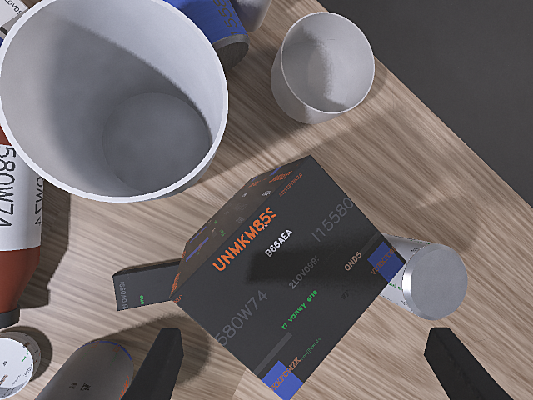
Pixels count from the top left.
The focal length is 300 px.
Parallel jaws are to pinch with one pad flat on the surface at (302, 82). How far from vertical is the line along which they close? Roughly 0 deg
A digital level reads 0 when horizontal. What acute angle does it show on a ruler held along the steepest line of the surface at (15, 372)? Roughly 0 deg
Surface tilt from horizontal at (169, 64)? Roughly 89 deg
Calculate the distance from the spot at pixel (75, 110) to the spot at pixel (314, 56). Roughly 10.2 inches
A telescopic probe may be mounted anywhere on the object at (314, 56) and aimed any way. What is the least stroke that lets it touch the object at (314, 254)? Roughly 3.3 inches
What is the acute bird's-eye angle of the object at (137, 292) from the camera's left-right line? Roughly 8 deg
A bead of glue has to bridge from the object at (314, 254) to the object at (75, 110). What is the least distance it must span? Roughly 1.4 inches
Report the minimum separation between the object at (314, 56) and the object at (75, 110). Roughly 3.1 inches
